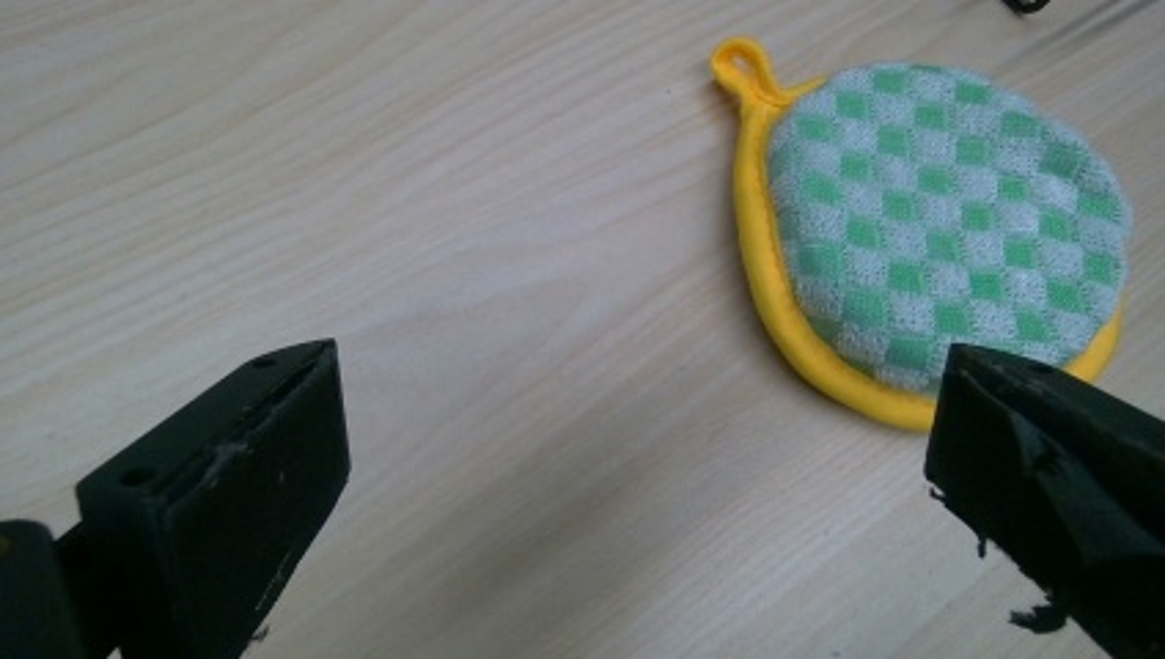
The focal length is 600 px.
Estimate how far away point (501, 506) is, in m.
0.16
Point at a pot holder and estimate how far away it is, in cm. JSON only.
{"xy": [949, 229], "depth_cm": 16.7}
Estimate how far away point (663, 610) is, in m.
0.16
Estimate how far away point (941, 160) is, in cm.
17.4
